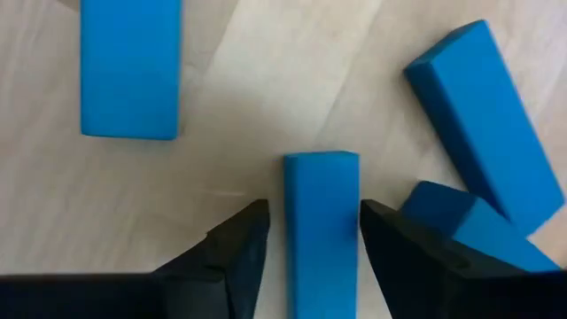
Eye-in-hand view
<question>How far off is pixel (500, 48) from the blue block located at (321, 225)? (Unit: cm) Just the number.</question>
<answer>10.0</answer>
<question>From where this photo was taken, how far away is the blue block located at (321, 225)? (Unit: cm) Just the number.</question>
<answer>9.5</answer>
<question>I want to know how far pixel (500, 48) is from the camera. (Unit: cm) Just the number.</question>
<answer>11.2</answer>
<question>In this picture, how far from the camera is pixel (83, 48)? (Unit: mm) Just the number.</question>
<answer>71</answer>
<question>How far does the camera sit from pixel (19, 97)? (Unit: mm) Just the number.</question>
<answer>79</answer>
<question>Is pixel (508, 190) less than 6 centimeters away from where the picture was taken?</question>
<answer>no</answer>
